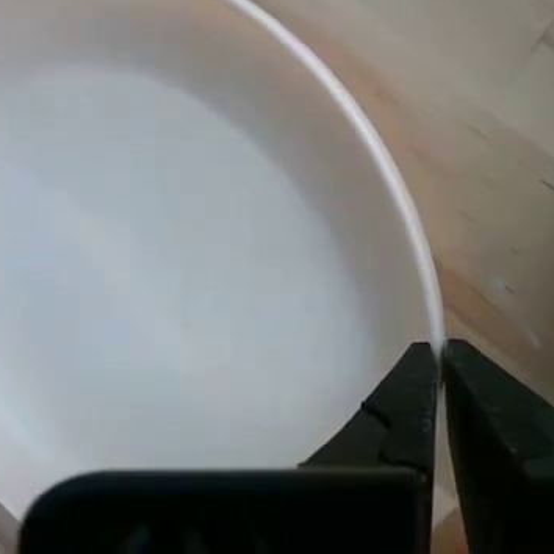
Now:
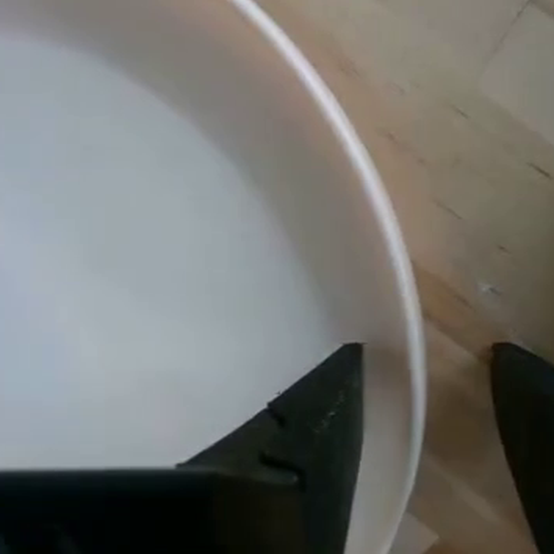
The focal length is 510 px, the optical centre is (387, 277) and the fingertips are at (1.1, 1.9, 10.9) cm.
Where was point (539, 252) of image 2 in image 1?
[547, 255]
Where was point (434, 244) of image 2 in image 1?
[452, 245]
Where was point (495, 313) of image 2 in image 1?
[509, 308]
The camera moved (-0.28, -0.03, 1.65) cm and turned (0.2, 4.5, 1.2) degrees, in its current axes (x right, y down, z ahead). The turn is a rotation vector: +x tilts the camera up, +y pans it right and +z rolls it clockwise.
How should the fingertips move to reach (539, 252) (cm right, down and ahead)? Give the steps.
In image 1: (547, 255)
Lens distortion: small
With the camera's turn undone = (547, 255) rotated by (-0.2, -4.5, -1.2) degrees = (503, 254)
Disparity in x = 503 - 539 = -36 px
Pixels from centre = 503 - 387 = 116 px
Depth = (focal length * move right - pixels from centre * move ahead) / disparity = (510 * (-0.28) - 116 * 1.65) / (-36) = (-142.8 - 191.4) / (-36) = -334.2 / (-36) = 9.3 cm
Right of the camera = (x - centre x) * depth / focal length = (539 - 387) * 9.3 / 510 = 2.8 cm
Down from the camera = (y - centre y) * depth / focal length = (252 - 277) * 9.3 / 510 = -0.5 cm
Offset = (right, down, depth) - fingertips = (2.8, -0.5, 9.3) - (1.1, 1.9, 10.9) = (1.7, -2.4, -1.6) cm
Between the fingers? no
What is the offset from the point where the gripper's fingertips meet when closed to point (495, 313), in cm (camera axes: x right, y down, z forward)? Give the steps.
In image 1: (509, 308)
Lens distortion: small
With the camera's turn undone = (509, 308) rotated by (-0.2, -4.5, -1.2) degrees = (468, 307)
Disparity in x = 468 - 495 = -27 px
Pixels from centre = 468 - 387 = 81 px
Depth = (focal length * move right - pixels from centre * move ahead) / disparity = (510 * (-0.28) - 81 * 1.65) / (-27) = (-142.8 - 133.65) / (-27) = -276.45 / (-27) = 10.2 cm
Right of the camera = (x - centre x) * depth / focal length = (495 - 387) * 10.2 / 510 = 2.2 cm
Down from the camera = (y - centre y) * depth / focal length = (313 - 277) * 10.2 / 510 = 0.7 cm
Offset = (right, down, depth) - fingertips = (2.2, 0.7, 10.2) - (1.1, 1.9, 10.9) = (1.1, -1.2, -0.7) cm
Between the fingers? maybe
